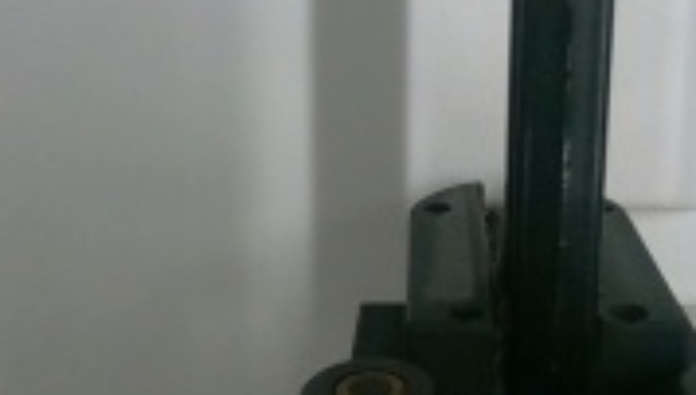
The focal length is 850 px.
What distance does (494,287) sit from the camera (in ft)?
0.29

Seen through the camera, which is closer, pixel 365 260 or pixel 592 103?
pixel 592 103

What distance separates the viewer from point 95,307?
15.8cm

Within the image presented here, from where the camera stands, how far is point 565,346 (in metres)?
0.08

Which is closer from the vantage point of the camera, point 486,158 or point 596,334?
point 596,334

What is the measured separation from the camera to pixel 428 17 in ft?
0.47

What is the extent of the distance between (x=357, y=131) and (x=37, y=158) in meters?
0.06

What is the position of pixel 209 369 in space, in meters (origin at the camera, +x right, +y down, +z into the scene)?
(-0.025, 0.032, 0.160)

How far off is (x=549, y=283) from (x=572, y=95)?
0.061 feet

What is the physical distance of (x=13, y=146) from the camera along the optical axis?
0.15 metres

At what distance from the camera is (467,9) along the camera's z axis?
0.14 meters

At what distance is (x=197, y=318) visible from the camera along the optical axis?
0.16m

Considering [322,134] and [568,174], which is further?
[322,134]

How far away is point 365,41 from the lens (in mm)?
146

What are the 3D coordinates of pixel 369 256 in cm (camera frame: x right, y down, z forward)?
(0.4, 1.1, 15.3)

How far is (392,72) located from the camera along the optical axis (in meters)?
0.15

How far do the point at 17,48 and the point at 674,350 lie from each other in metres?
0.12

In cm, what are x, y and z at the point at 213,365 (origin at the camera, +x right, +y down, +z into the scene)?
(-2.5, 3.1, 15.9)

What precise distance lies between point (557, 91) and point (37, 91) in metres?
0.10
